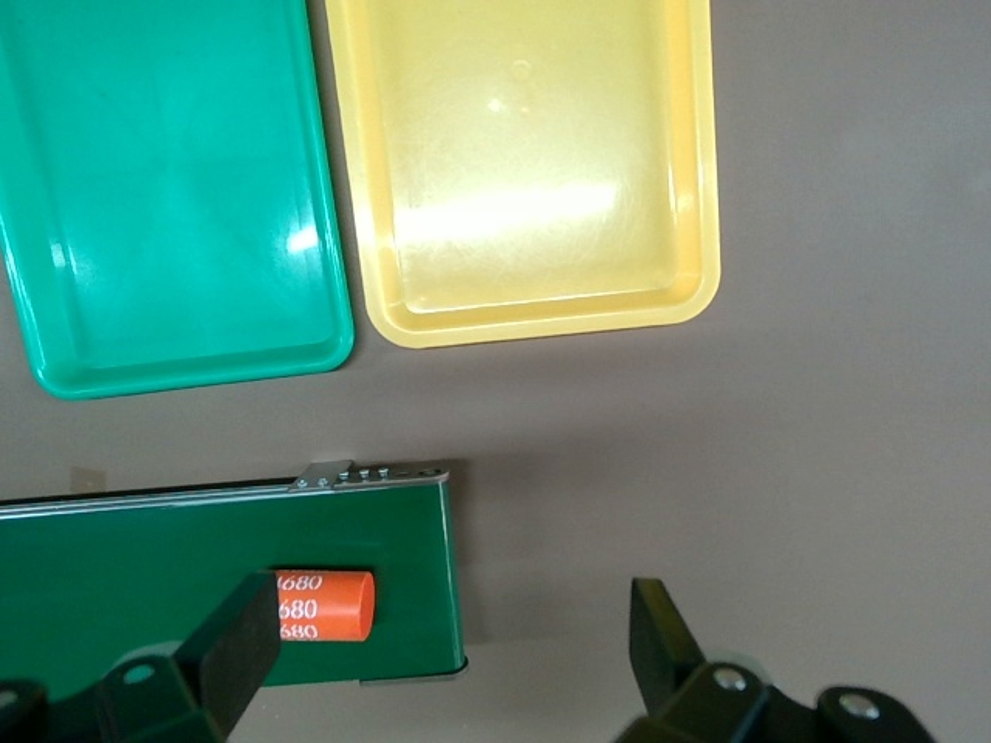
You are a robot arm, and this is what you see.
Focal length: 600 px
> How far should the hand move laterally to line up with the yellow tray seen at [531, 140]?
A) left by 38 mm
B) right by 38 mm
B
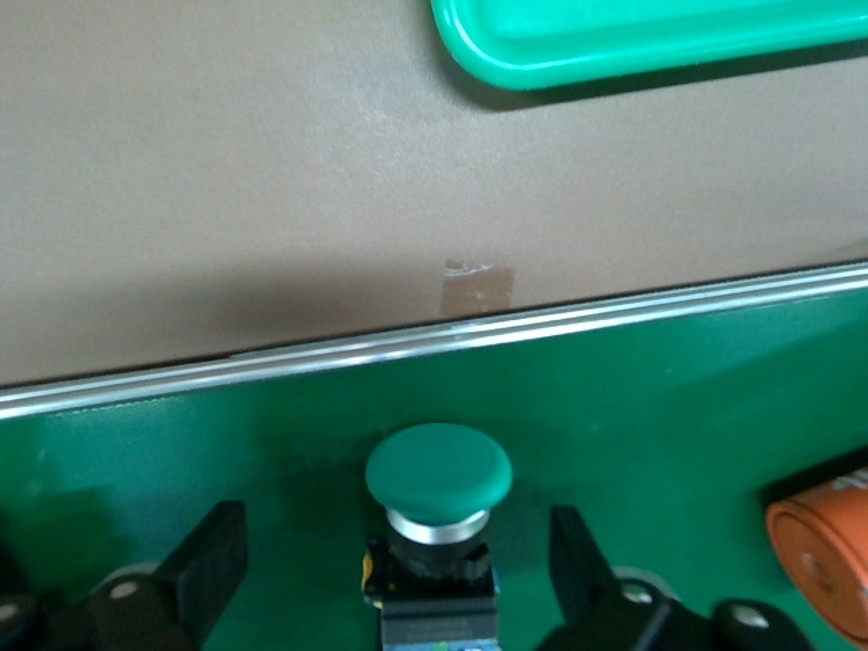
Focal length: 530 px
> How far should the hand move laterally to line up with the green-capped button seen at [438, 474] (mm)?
Right by 11 mm.
